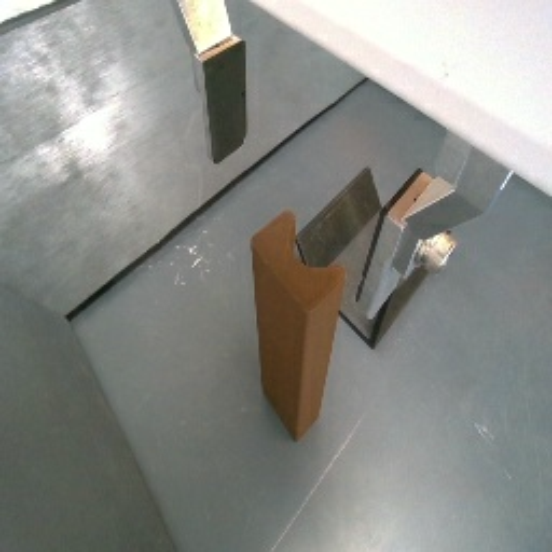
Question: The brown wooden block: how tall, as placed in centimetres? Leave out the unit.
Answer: 15.0

